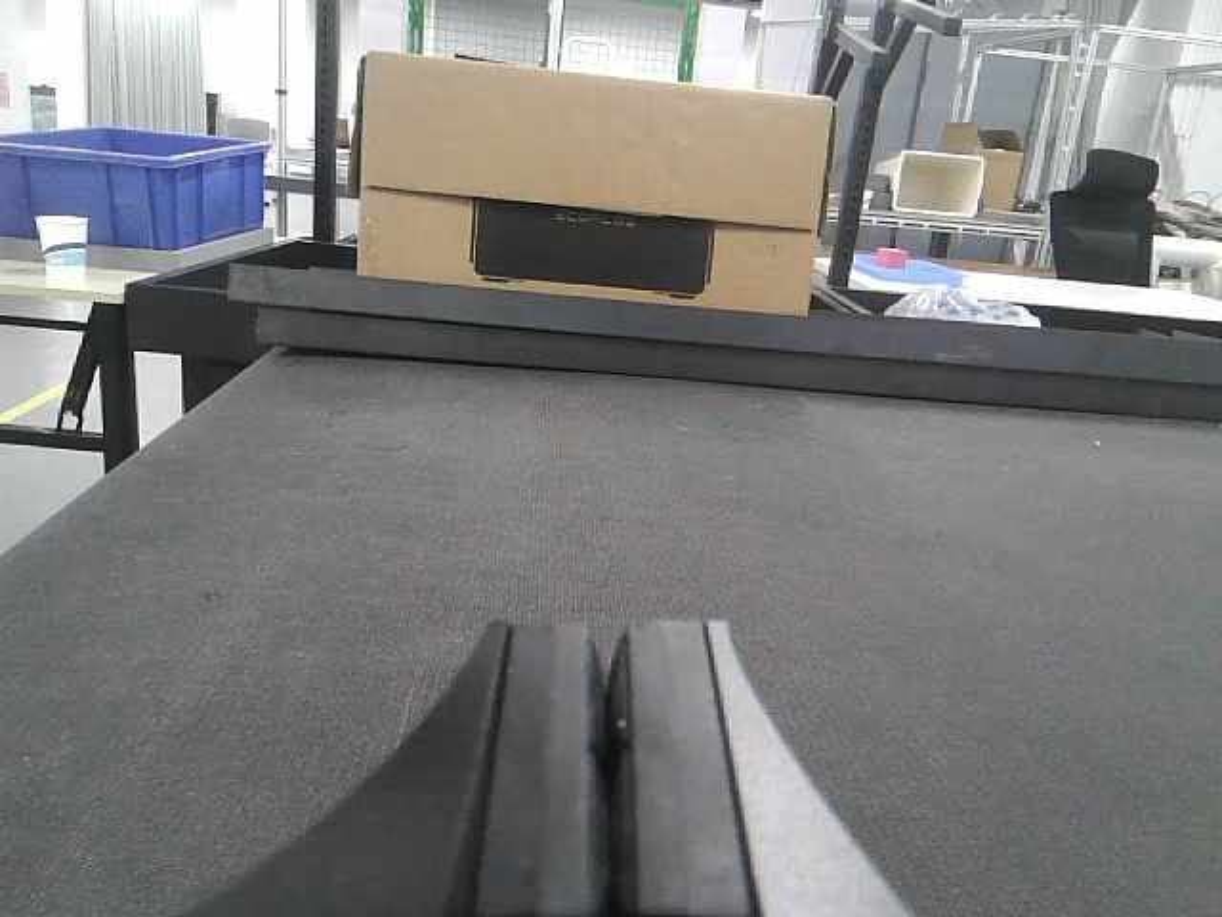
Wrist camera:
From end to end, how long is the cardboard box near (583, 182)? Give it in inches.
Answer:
About 18 inches.
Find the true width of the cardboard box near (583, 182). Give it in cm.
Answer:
About 21 centimeters.
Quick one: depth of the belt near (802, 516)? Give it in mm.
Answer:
About 623 millimeters.
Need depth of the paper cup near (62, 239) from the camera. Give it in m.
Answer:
About 1.34 meters.
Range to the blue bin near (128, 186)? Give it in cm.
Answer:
About 141 centimeters.
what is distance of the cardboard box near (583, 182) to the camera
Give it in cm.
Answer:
About 91 centimeters.
